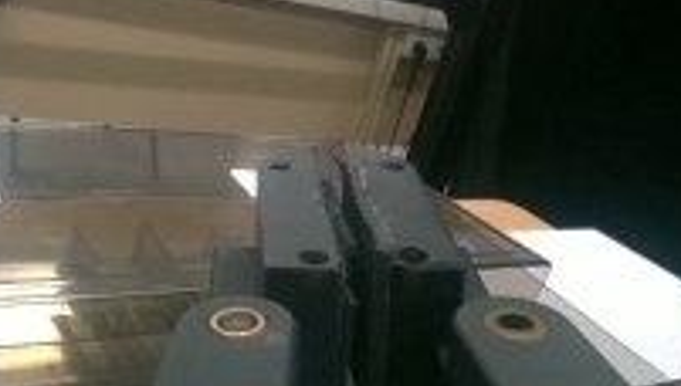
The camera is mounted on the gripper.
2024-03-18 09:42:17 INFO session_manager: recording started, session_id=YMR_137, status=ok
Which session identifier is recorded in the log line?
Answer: YMR_137
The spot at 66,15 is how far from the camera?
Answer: 1.43 m, roughly.
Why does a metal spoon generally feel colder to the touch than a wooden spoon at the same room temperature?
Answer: Metal conducts heat away from the skin more quickly than wood does.
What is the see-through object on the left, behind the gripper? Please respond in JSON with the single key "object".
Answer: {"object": "clear plastic container"}
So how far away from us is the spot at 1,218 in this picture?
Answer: Estimated at 0.22 m.
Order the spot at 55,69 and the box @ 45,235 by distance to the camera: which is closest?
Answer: The box @ 45,235 sits closer.
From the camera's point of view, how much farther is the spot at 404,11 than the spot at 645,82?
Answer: About 0.36 m.
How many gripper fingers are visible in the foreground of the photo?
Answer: Two
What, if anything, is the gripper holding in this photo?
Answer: Nothing
